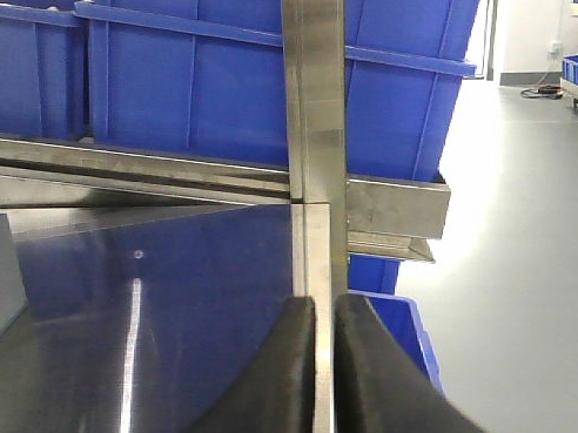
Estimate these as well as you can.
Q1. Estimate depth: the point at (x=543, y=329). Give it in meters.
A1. The camera is 1.738 meters from the point at (x=543, y=329).

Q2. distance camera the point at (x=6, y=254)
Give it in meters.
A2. Close to 0.451 meters.

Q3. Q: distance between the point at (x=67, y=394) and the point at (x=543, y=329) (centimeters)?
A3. 165.0 centimeters or so.

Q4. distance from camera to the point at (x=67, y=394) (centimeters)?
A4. Roughly 37.6 centimeters from the viewpoint.

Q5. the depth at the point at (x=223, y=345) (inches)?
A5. 16.3 inches or so.

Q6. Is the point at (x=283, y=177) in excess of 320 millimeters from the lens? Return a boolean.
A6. true

